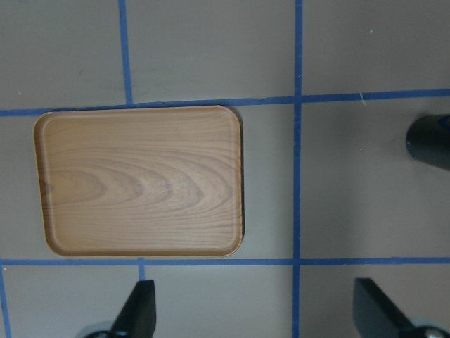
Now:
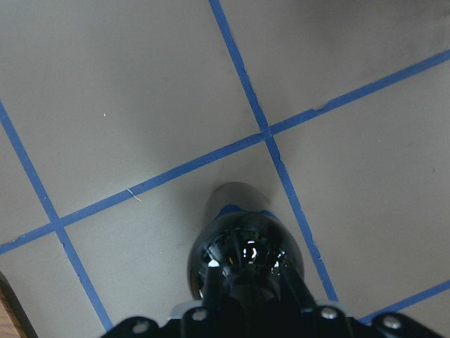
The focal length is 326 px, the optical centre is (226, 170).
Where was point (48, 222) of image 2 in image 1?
[293, 95]
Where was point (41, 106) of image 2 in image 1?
[329, 9]
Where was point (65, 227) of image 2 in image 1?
[302, 104]
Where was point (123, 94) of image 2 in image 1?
[391, 22]
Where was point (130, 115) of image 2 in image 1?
[389, 39]
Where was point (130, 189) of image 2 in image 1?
[362, 93]
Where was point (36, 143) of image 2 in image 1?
[312, 34]
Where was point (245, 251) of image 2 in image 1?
out of view
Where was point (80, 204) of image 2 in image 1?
[321, 91]
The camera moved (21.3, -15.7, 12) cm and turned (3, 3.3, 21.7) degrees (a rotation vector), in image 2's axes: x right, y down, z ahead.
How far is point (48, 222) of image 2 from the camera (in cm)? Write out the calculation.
In image 1: (293, 95)
Lens distortion: small
With the camera's turn undone = (293, 95) rotated by (-3, -3.3, -21.7) degrees = (245, 97)
Shift in x = 245 - 48 = 197 px
Pixels from centre = 245 - 226 = 19 px
Depth = (focal length * move right - pixels from centre * move ahead) / shift = (326 * 21.3 - 19 * 12) / 197 = (6943.8 - 228) / 197 = 6715.8 / 197 = 34.1 cm
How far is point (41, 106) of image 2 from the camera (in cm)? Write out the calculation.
In image 1: (329, 9)
Lens distortion: small
With the camera's turn undone = (329, 9) rotated by (-3, -3.3, -21.7) degrees = (246, 9)
Shift in x = 246 - 41 = 205 px
Pixels from centre = 246 - 226 = 20 px
Depth = (focal length * move right - pixels from centre * move ahead) / shift = (326 * 21.3 - 20 * 12) / 205 = (6943.8 - 240) / 205 = 6703.8 / 205 = 32.7 cm
